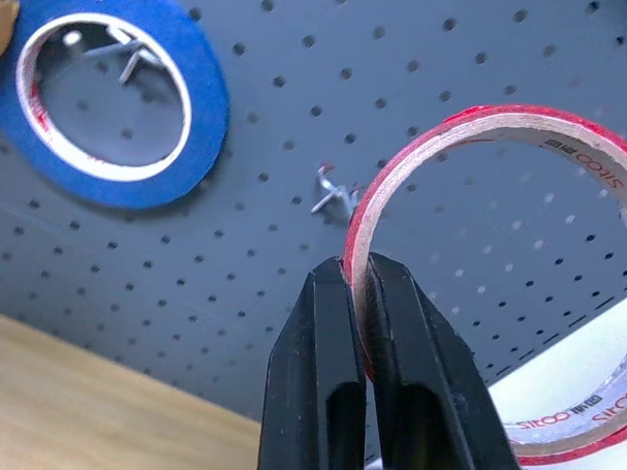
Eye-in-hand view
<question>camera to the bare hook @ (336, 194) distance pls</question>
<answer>0.24 meters.</answer>
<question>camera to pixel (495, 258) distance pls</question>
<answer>0.28 meters.</answer>
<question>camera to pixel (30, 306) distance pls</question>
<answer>0.28 meters.</answer>
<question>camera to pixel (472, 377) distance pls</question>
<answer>0.07 meters.</answer>
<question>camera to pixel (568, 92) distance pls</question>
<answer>0.22 meters.</answer>
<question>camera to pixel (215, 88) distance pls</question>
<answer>0.20 meters.</answer>
